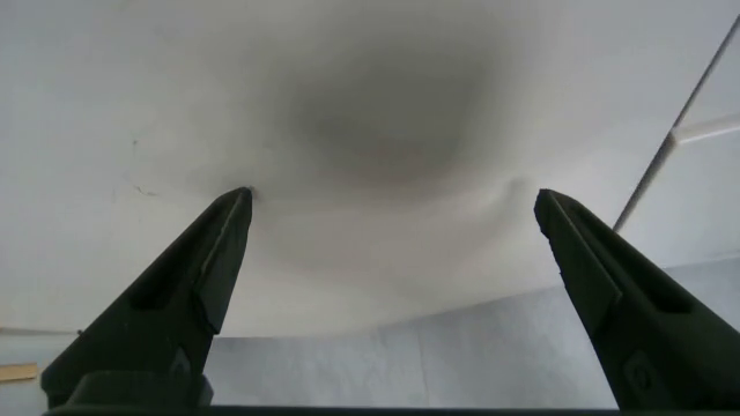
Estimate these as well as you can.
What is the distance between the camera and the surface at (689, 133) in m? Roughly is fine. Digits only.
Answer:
0.17
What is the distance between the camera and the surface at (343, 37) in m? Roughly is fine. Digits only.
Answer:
0.10
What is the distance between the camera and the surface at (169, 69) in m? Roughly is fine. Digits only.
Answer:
0.10
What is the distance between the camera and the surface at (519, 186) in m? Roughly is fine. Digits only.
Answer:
0.20
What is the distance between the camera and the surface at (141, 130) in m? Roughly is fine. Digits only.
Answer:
0.12
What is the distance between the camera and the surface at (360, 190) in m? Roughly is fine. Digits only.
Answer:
0.18
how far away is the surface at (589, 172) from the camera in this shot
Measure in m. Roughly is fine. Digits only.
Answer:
0.19
